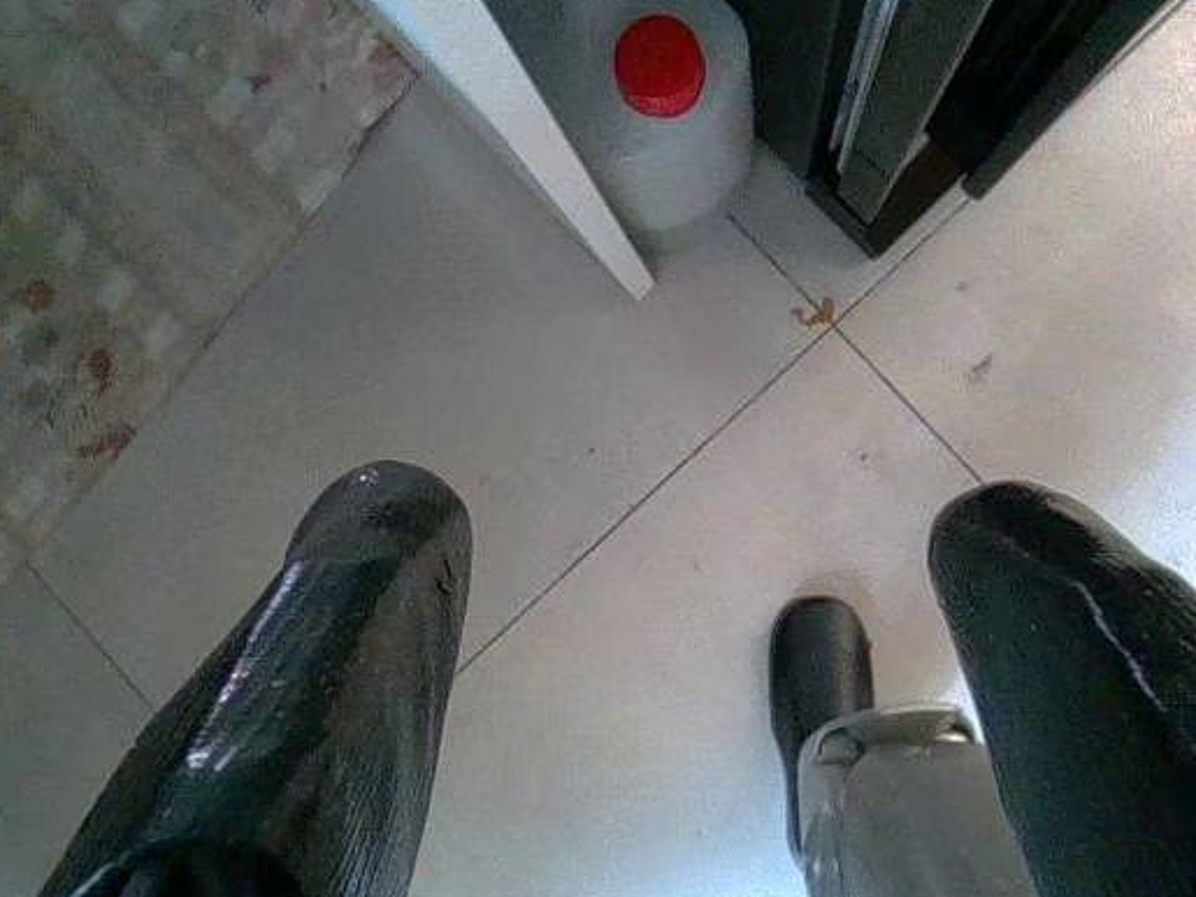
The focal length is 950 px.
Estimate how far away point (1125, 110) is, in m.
0.626
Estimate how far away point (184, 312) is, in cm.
72.5
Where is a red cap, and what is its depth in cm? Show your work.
Position in the image: (642, 84)
Opposite edges: (660, 15), (660, 119)
Size in pixels = 119 − 15 = 104 px
Real size ≈ 4.7 cm
Depth = focal length × real size / size in pixels = 950 × 4.7 / 104 = 42.9 cm
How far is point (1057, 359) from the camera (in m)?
0.634
